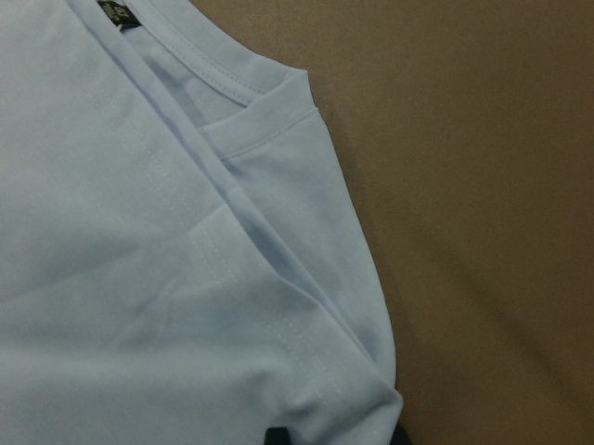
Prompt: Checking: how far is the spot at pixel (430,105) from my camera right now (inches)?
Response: 7.2 in

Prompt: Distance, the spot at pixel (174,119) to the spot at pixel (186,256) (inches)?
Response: 2.5 in

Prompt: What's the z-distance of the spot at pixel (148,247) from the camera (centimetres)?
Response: 17.7 cm

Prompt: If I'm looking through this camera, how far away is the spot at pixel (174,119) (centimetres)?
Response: 19.1 cm

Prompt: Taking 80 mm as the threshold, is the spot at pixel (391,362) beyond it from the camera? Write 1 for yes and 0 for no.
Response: 1

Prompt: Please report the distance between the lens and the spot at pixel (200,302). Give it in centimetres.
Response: 17.0 cm

